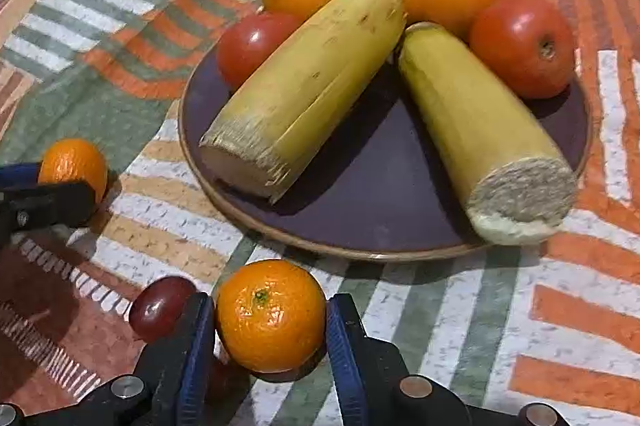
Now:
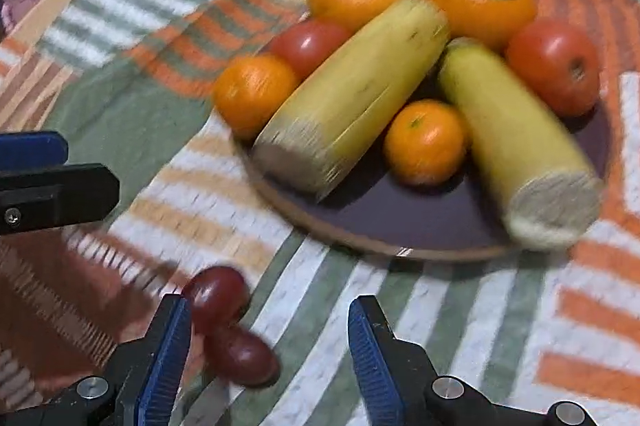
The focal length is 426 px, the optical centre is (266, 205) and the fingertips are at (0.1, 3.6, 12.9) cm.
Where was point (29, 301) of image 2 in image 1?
out of view
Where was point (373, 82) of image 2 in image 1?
[321, 73]
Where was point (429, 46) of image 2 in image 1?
[384, 30]
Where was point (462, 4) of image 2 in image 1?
out of view
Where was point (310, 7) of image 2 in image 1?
out of view
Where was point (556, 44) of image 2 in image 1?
[522, 22]
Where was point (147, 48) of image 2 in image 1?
[104, 51]
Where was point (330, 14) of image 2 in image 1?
[282, 4]
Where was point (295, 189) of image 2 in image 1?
[244, 194]
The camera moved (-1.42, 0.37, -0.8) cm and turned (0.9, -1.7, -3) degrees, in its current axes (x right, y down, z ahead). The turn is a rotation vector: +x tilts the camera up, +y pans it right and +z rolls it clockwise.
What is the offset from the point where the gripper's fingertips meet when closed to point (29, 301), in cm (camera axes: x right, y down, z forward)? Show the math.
In image 1: out of view, so can't triangulate
Depth ≈ 17.2 cm
Right of the camera ≈ -11.0 cm
Down from the camera ≈ 4.5 cm
Offset = (right, down, depth) − fingertips = (-11.0, 4.5, 17.2) − (0.1, 3.6, 12.9) = (-11.1, 0.9, 4.3) cm
Between the fingers? no
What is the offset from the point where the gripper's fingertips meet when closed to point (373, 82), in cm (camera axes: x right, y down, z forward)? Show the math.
In image 1: (321, 73)
Lens distortion: too large to triangulate
Depth ≈ 14.9 cm
Right of the camera ≈ 3.9 cm
Down from the camera ≈ -4.5 cm
Offset = (right, down, depth) − fingertips = (3.9, -4.5, 14.9) − (0.1, 3.6, 12.9) = (3.8, -8.1, 2.0) cm
Between the fingers? no
